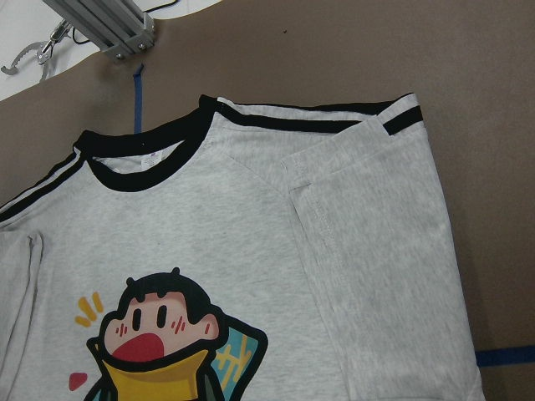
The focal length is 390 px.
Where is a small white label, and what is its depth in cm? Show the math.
Position in the image: (149, 160)
Edge pixels: (141, 165), (161, 155)
Span in the image = √((161 - 141)² + (165 - 155)²) = 22 px
True span ≈ 2.5 cm
Distance from the camera = focal length · true span / span in the image = 390 · 2.5 / 22 = 44.3 cm
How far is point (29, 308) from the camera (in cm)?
41.7
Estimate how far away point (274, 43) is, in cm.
39.9
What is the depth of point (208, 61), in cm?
42.7
